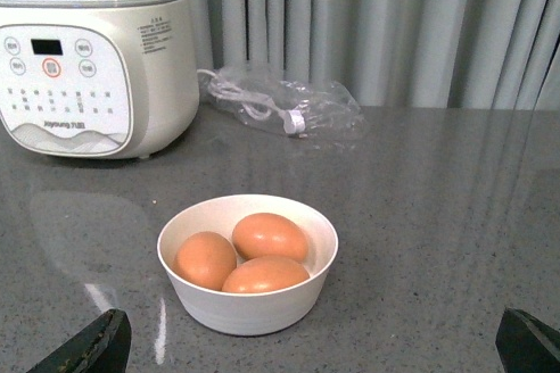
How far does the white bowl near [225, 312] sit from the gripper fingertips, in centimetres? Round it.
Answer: 17 centimetres
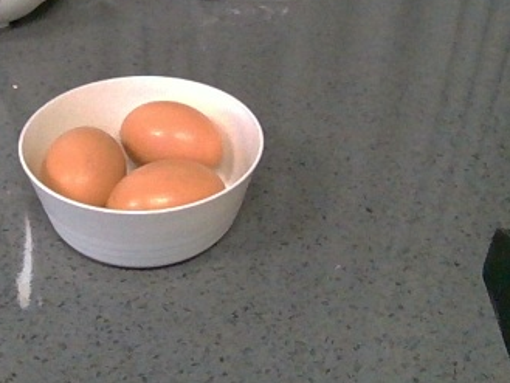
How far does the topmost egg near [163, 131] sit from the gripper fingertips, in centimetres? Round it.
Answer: 23 centimetres
